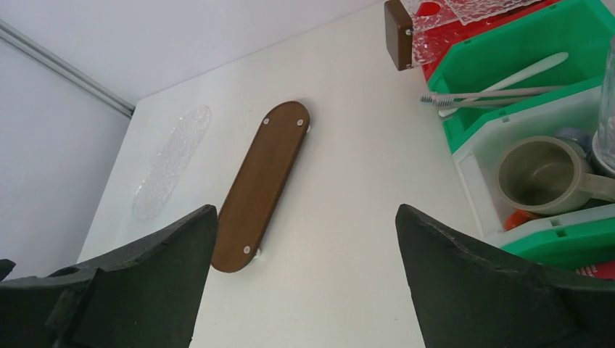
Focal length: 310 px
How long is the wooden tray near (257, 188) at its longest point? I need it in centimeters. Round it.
31

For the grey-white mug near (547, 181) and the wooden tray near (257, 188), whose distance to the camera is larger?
wooden tray

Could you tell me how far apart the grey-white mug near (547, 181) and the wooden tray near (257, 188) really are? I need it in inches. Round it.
15

